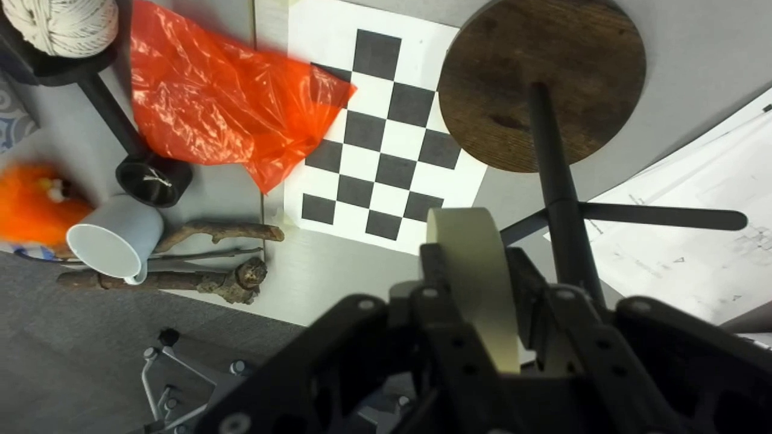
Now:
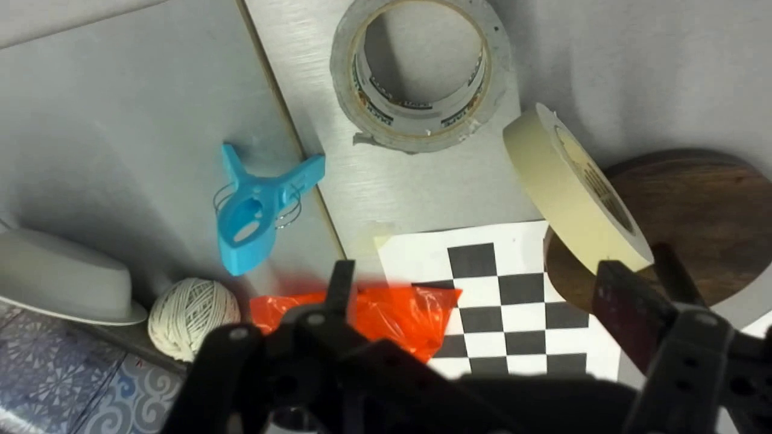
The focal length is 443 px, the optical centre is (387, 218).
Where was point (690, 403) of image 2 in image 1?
on the gripper
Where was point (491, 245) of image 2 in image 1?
[399, 40]
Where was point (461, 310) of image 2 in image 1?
[348, 112]
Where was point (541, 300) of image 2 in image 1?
[424, 125]
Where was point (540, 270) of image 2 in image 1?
[433, 87]
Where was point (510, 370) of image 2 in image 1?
[372, 200]
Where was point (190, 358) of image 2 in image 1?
[45, 43]
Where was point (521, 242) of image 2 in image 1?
[426, 47]
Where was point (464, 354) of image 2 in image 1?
[336, 169]
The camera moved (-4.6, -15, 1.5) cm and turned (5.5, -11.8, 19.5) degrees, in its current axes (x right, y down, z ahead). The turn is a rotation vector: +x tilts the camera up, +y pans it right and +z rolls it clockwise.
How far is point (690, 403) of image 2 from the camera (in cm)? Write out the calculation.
Match in image 1: it moves with the camera, so can't triangulate
Depth ≈ 8.0 cm
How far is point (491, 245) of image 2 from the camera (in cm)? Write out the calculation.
Match in image 1: (399, 40)
Lens distortion: small
Without the rotation = (399, 40) rotated by (-5.5, 11.8, -19.5) degrees = (436, 76)
Disparity in y = 76 - 245 = -169 px
Pixels from centre = 76 - 218 = -142 px
Depth = (focal length × move down - pixels from centre × move ahead) / disparity = (443 × (-15) - (-142) × 1.5) / (-169) = (-6645 - (-213)) / (-169) = -6432 / (-169) = 38.1 cm
